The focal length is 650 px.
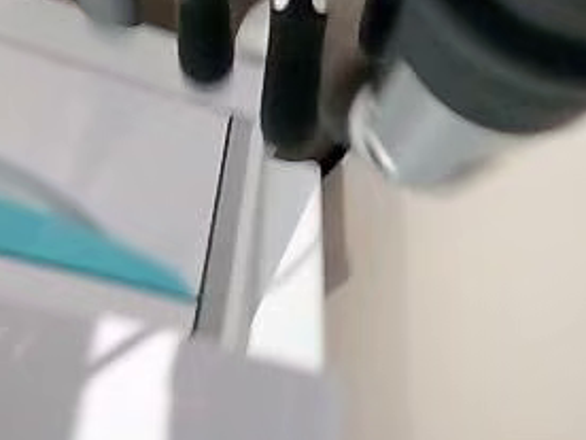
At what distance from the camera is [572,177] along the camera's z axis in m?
0.550

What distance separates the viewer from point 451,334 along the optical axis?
2.136ft

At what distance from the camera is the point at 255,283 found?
0.531 m

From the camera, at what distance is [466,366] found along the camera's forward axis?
0.615 metres

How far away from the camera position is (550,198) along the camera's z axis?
0.568 meters
